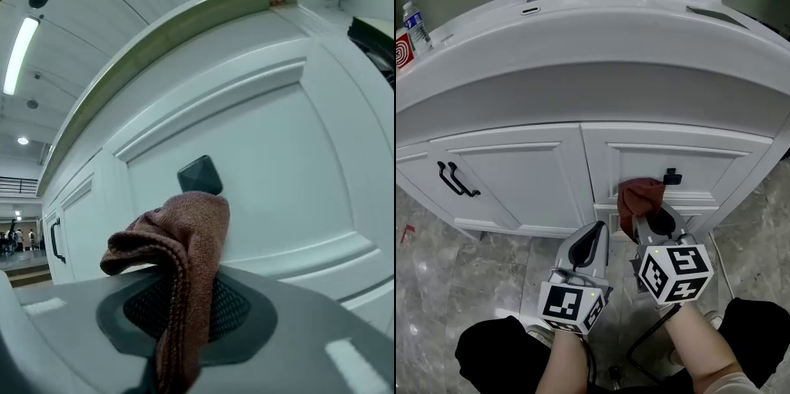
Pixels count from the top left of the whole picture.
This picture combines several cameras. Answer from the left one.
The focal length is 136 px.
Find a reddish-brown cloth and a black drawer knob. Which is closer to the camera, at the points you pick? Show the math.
Reddish-brown cloth: pixel (176, 250), depth ≈ 7.6 cm
Black drawer knob: pixel (199, 174), depth ≈ 9.6 cm
Depths: 7.6 < 9.6
Closer: reddish-brown cloth
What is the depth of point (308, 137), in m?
0.078
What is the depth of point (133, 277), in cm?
7.3
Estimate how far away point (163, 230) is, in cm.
8.8
